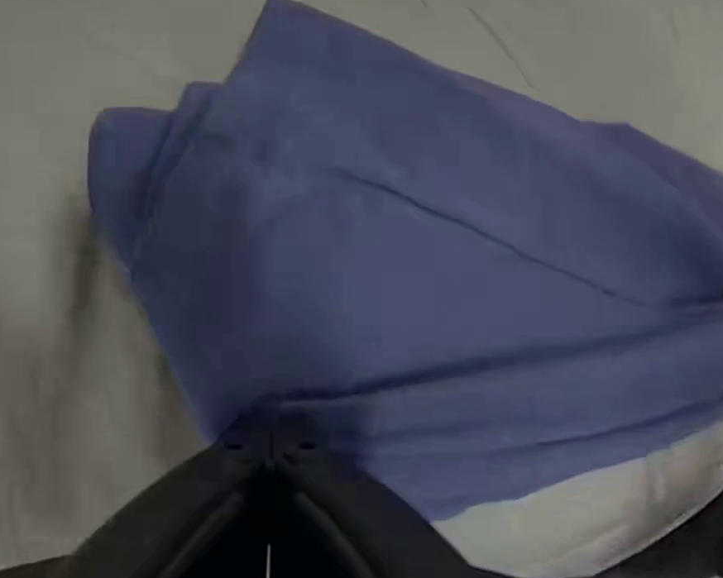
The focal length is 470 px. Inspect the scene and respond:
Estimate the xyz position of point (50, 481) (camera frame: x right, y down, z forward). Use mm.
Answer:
(-85, 60, 109)

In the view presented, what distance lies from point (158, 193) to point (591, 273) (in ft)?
0.61

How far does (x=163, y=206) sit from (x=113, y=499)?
0.09m

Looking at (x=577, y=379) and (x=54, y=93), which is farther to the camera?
(x=577, y=379)

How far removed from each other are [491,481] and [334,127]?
0.15 m

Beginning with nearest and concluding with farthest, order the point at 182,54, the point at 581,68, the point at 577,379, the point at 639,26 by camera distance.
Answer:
the point at 182,54 < the point at 577,379 < the point at 581,68 < the point at 639,26

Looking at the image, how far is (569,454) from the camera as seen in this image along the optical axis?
185mm

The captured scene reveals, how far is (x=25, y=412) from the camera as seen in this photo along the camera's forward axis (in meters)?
0.11

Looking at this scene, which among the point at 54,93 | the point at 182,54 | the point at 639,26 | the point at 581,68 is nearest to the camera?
the point at 54,93

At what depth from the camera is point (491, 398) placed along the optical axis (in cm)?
16.7

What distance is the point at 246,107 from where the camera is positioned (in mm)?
159

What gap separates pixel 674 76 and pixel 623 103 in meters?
0.13

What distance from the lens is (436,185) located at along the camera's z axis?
0.18m

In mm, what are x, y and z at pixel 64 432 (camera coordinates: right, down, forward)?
(-83, 45, 114)

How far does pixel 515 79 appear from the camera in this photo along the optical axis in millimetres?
221

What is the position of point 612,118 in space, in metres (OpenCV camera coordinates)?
(0.153, -0.094, 0.244)

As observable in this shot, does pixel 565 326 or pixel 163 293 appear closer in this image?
pixel 163 293

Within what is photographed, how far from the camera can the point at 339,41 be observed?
0.18m

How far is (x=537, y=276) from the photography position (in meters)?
0.19

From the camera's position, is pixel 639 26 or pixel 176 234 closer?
pixel 176 234

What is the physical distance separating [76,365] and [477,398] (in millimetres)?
133

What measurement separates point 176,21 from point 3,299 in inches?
5.12

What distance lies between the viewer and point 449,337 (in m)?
0.17
